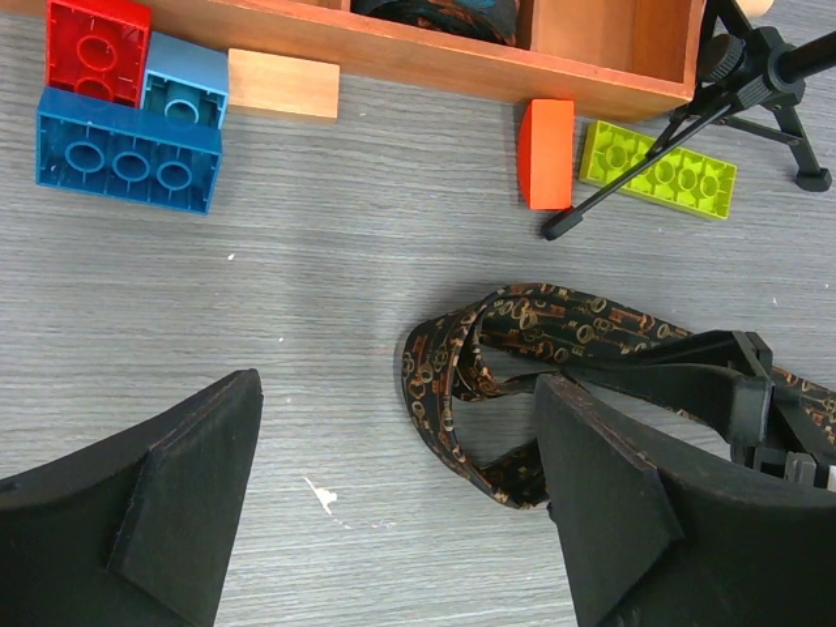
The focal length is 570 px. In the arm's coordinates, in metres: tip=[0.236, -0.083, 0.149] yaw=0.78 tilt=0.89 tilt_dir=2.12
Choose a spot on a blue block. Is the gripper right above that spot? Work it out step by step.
Blue block: pixel (118, 150)
Where the gripper would land: (320, 348)
Offset right in the picture ≈ -0.082 m
Offset up in the picture ≈ 0.080 m
Picture right, in the arm's axes = (cos(yaw), sin(yaw)) = (cos(0.78), sin(0.78)) = (0.711, 0.703)
Picture up, in the arm's axes = (-sin(yaw), cos(yaw)) = (-0.703, 0.711)
Move = offset right × picture right + offset up × picture up = -0.082 × (0.711, 0.703) + 0.080 × (-0.703, 0.711) = (-0.115, -0.001) m
Goal = tip + move = (0.236, -0.083) + (-0.115, -0.001) = (0.121, -0.084) m
Distance to move = √((-0.115)² + (-0.001)²) = 0.115 m
Lined up (within 0.02 m)? 0.115 ≥ 0.02, so no
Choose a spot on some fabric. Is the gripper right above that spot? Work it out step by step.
Fabric: pixel (557, 325)
Where the gripper would land: (320, 348)
Offset right in the picture ≈ 0.122 m
Offset up in the picture ≈ 0.011 m
Picture right, in the arm's axes = (cos(yaw), sin(yaw)) = (cos(0.78), sin(0.78)) = (0.711, 0.703)
Picture up, in the arm's axes = (-sin(yaw), cos(yaw)) = (-0.703, 0.711)
Move = offset right × picture right + offset up × picture up = 0.122 × (0.711, 0.703) + 0.011 × (-0.703, 0.711) = (0.079, 0.094) m
Goal = tip + move = (0.236, -0.083) + (0.079, 0.094) = (0.315, 0.011) m
Distance to move = √(0.079² + 0.094²) = 0.123 m
Lined up (within 0.02 m)? 0.123 ≥ 0.02, so no
